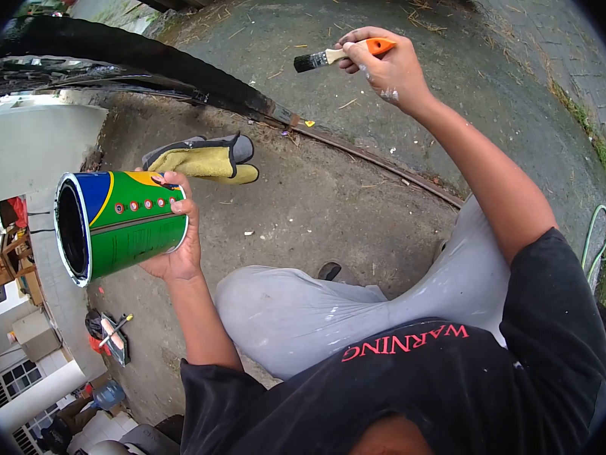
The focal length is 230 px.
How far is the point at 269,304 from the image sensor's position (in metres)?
0.319

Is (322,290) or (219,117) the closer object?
(322,290)

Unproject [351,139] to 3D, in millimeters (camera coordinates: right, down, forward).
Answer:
(148, -268, 669)

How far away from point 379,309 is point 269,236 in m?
0.444

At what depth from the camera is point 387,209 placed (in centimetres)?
64.3

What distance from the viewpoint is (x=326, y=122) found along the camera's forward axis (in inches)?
26.85

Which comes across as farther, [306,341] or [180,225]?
[306,341]

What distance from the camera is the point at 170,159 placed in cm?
21.8

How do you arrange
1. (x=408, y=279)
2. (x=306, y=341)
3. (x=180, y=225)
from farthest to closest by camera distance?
(x=408, y=279) > (x=306, y=341) > (x=180, y=225)

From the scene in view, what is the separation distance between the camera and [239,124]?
2.435 ft

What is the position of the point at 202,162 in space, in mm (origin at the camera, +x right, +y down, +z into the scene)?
(-119, -78, 253)

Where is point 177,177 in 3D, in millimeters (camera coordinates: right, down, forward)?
(-131, -54, 216)

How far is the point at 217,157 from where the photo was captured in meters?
0.286

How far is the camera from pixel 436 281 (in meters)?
0.313

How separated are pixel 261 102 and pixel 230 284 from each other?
317 mm

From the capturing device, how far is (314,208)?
27.18 inches

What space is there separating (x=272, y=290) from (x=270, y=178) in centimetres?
46.3

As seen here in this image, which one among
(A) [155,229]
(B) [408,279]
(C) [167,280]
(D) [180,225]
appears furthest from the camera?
(B) [408,279]

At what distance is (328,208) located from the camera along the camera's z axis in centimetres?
68.1

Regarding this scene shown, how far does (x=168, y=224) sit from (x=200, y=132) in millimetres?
735

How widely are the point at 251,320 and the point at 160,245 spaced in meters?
0.170

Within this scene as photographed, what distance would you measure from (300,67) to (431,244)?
0.581m

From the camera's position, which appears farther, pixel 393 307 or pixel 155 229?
pixel 393 307
